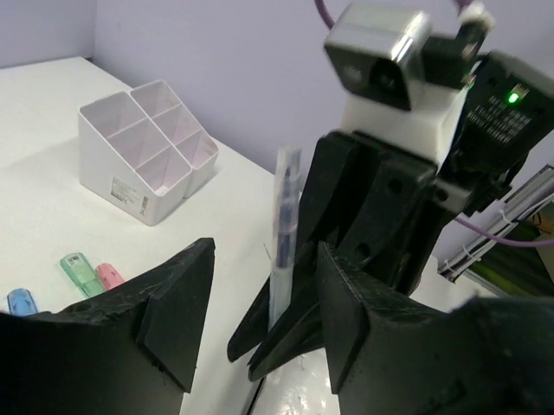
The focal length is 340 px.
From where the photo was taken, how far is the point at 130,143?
522 mm

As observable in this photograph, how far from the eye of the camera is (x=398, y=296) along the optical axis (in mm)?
86

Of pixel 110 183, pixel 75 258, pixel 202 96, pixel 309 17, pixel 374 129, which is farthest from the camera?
pixel 202 96

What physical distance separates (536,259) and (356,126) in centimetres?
351.7

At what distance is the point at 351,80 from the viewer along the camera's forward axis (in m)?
0.164

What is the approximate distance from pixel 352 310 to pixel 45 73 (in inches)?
33.41

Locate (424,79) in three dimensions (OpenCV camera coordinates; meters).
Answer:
(0.065, -0.057, 0.148)

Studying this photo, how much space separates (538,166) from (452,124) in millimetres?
597

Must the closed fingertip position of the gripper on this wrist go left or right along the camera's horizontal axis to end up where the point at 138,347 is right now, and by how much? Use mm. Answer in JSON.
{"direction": "left", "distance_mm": 24}

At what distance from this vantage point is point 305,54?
66.4 centimetres

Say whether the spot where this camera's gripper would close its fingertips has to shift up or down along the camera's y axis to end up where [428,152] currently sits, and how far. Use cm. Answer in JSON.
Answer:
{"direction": "up", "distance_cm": 4.4}

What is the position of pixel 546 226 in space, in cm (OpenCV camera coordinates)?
(229.5, 13.2, 286.1)

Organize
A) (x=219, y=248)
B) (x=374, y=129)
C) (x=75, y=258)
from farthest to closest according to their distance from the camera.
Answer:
(x=219, y=248)
(x=75, y=258)
(x=374, y=129)

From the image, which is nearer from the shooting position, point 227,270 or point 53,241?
point 53,241

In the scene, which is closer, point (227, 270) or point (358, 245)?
point (358, 245)

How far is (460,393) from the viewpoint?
0.126ft

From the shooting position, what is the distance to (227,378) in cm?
41.3

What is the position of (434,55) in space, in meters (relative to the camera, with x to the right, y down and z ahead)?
(0.063, -0.062, 0.135)

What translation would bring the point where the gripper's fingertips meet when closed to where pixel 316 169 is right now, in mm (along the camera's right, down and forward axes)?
(27, -38, 29)

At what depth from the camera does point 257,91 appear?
28.91 inches

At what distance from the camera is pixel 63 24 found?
713mm

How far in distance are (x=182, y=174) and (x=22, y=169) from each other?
0.232 metres

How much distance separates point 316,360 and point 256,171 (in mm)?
423

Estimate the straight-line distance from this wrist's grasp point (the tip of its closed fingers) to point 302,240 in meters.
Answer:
0.033

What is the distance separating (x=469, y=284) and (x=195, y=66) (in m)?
0.806

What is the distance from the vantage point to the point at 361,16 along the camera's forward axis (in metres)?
0.145

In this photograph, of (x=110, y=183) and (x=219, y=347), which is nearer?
(x=219, y=347)
